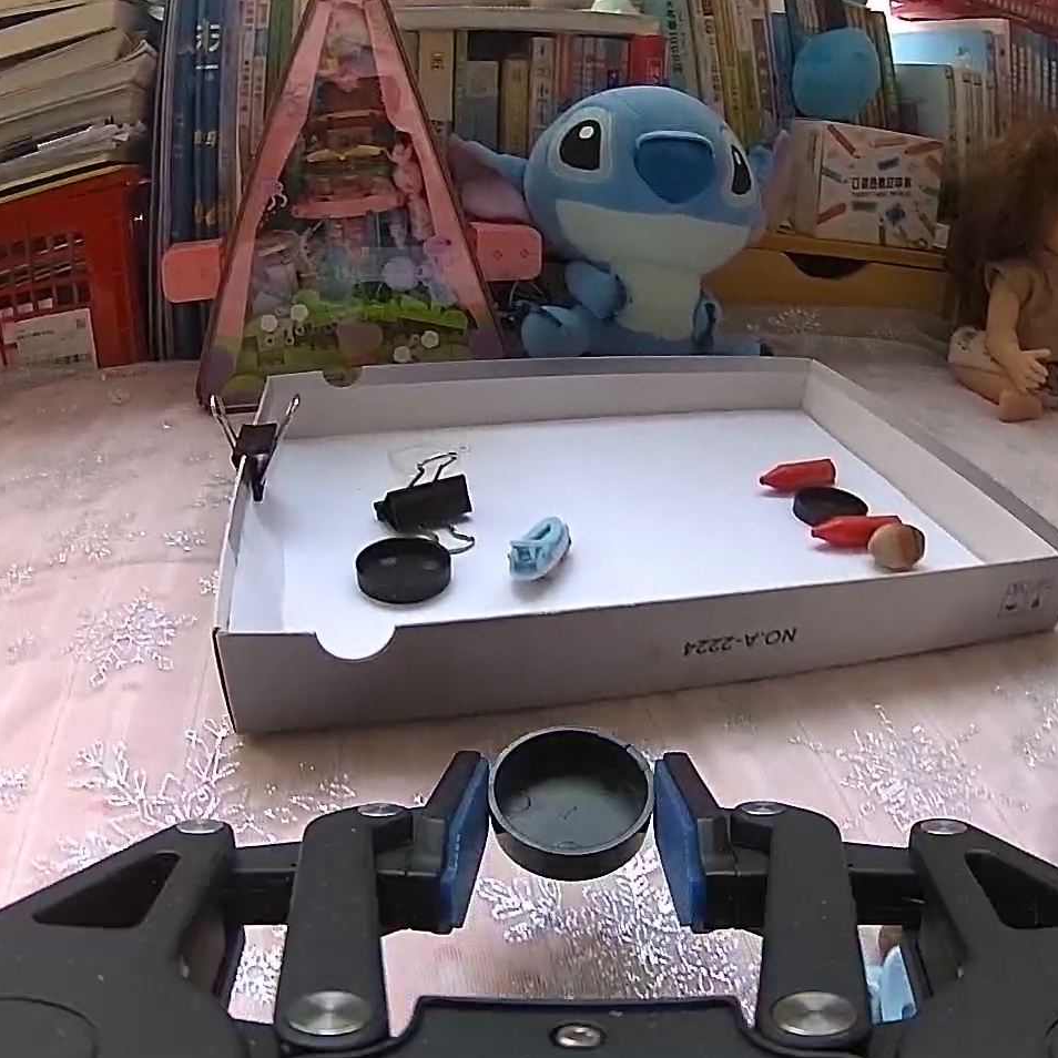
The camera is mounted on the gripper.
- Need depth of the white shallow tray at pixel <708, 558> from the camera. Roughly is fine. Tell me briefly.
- Roughly 32 centimeters.
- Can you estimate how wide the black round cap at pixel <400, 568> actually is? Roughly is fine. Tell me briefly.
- Maybe 3 centimeters.
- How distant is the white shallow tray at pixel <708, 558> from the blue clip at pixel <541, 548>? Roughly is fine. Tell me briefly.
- Just about 7 centimeters.
